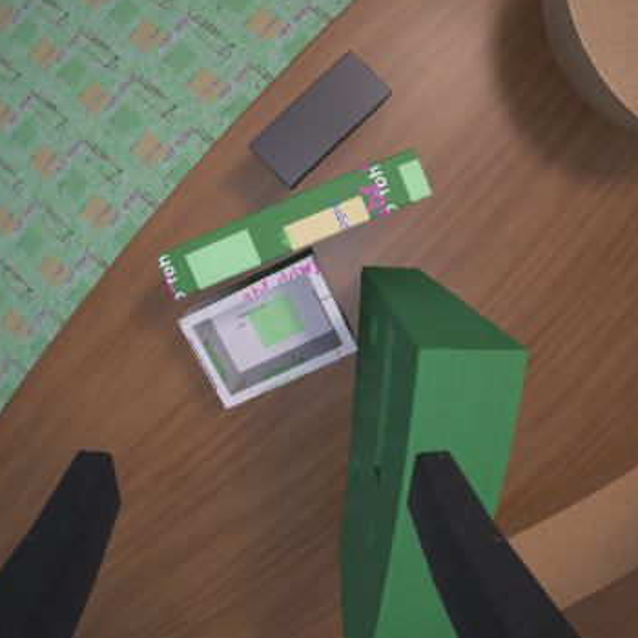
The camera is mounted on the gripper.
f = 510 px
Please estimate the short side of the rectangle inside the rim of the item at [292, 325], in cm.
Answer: 4
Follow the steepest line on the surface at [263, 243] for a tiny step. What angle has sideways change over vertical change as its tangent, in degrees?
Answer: 90
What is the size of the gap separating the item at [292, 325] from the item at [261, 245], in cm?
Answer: 1
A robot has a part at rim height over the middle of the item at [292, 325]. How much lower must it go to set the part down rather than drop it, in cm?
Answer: 4
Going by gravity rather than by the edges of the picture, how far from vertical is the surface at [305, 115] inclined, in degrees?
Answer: 90
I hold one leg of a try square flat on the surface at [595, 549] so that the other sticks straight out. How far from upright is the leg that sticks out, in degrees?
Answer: 0
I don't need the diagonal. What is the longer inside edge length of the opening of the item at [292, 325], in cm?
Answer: 7
